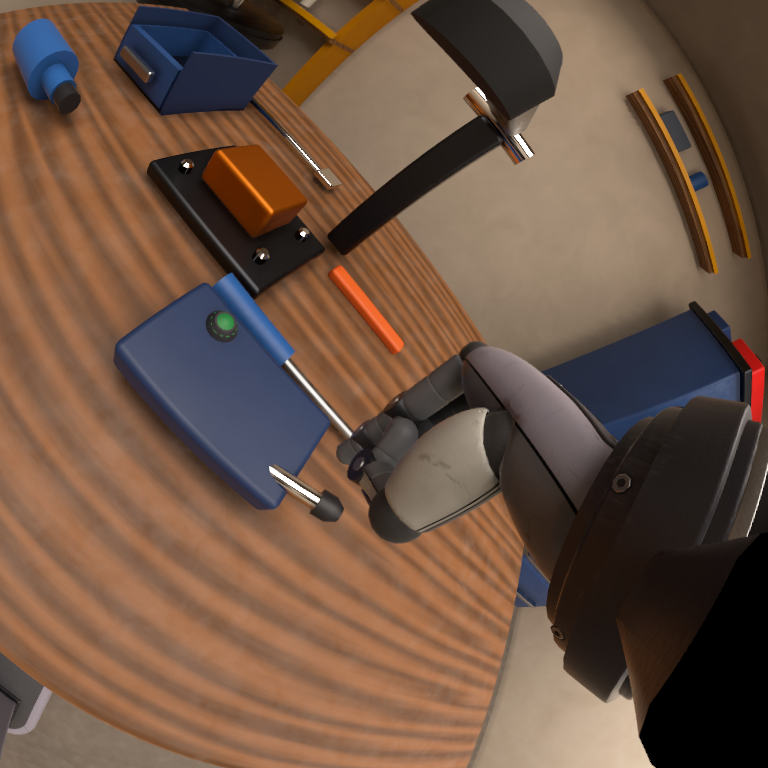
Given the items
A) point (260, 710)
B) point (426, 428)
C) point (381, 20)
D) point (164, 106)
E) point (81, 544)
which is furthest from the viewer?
point (381, 20)

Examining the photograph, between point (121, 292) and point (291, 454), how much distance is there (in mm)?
252

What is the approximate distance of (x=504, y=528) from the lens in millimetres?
673

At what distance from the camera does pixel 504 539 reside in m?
0.66

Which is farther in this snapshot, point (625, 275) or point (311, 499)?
point (625, 275)

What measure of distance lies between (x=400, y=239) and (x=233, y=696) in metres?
0.90

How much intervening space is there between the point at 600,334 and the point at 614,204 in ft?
3.57

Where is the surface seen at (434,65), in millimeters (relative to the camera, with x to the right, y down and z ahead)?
(351, -2212, 1510)

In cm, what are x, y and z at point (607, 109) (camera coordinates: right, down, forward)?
(149.5, -183.6, 128.7)

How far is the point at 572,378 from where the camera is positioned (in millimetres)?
2034

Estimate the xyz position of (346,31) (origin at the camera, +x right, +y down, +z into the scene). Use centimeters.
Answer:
(-24.8, -233.5, 127.1)

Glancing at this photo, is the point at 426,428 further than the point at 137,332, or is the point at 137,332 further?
the point at 137,332

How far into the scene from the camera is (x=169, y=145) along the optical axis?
0.34 m

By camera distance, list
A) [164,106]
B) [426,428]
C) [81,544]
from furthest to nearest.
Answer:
[164,106] > [81,544] > [426,428]

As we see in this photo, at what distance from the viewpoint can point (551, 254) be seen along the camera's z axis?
2130 millimetres

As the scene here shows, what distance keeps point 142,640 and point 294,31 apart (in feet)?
11.07

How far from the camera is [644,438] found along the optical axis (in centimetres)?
4.3

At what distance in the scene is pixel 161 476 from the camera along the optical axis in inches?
9.72

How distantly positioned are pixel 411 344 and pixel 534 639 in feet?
8.88

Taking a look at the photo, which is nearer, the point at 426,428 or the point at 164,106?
the point at 426,428

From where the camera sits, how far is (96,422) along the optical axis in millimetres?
214

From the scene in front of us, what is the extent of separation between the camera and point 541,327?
8.282ft

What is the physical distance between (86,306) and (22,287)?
3.23 inches
